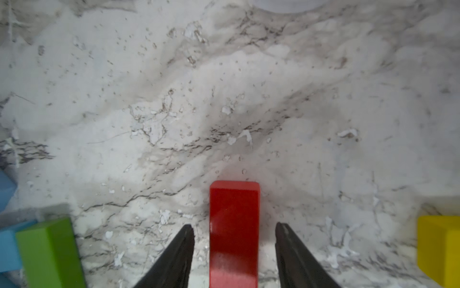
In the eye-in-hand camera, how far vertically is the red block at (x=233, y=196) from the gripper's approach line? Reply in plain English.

Move 21 mm up.

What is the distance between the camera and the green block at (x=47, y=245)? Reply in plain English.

It's about 111 mm away.

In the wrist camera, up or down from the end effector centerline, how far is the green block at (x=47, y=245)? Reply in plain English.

Go 20 mm down.

